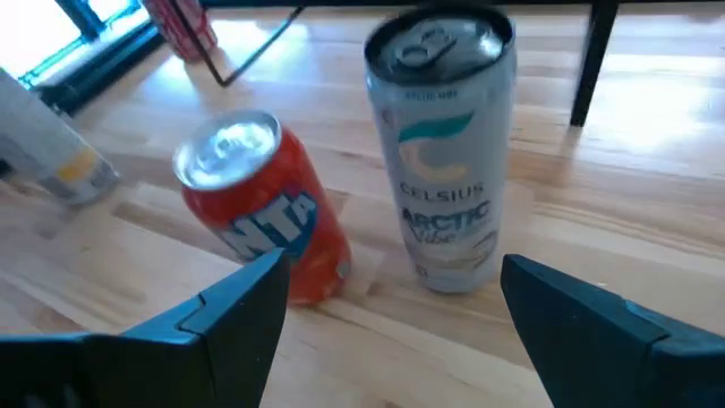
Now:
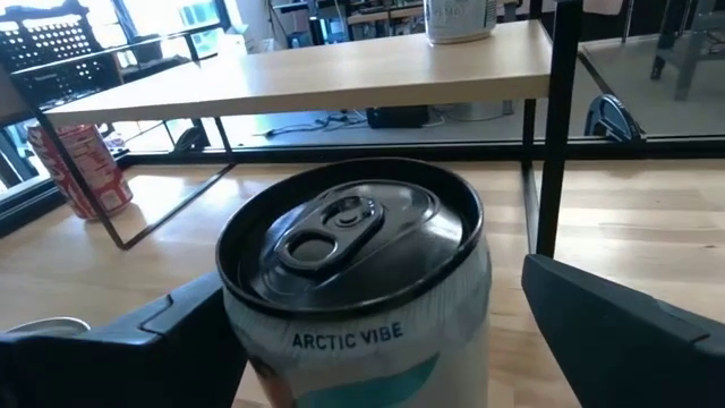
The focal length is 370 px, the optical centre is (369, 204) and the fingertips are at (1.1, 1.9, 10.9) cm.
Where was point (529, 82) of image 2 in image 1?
out of view
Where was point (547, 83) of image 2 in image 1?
out of view
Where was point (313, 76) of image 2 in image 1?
out of view
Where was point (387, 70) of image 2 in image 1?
out of view
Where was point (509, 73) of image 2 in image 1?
out of view
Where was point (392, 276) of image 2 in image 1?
[457, 68]
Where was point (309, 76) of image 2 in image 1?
out of view
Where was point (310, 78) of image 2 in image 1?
out of view
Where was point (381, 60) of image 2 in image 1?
out of view
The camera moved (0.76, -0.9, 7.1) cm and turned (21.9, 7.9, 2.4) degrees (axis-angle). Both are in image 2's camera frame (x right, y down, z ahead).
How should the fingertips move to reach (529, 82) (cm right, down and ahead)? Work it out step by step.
In image 1: out of view, so can't triangulate
Estimated depth ≈ 18.8 cm
Right of the camera = (x - centre x) · depth / focal length = (529 - 369) · 18.8 / 370 = 8.1 cm
Down from the camera = (y - centre y) · depth / focal length = (82 - 204) · 18.8 / 370 = -6.2 cm
Offset = (right, down, depth) - fingertips = (8.1, -6.2, 18.8) - (1.1, 1.9, 10.9) = (7.0, -8.1, 7.9) cm
Would the fingertips close on that exact spot? no
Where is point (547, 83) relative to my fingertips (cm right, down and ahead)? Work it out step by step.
In image 1: out of view, so can't triangulate
Estimated depth ≈ 18.6 cm
Right of the camera = (x - centre x) · depth / focal length = (547 - 369) · 18.6 / 370 = 8.9 cm
Down from the camera = (y - centre y) · depth / focal length = (83 - 204) · 18.6 / 370 = -6.1 cm
Offset = (right, down, depth) - fingertips = (8.9, -6.1, 18.6) - (1.1, 1.9, 10.9) = (7.8, -8.0, 7.7) cm
Would the fingertips close on that exact spot? no
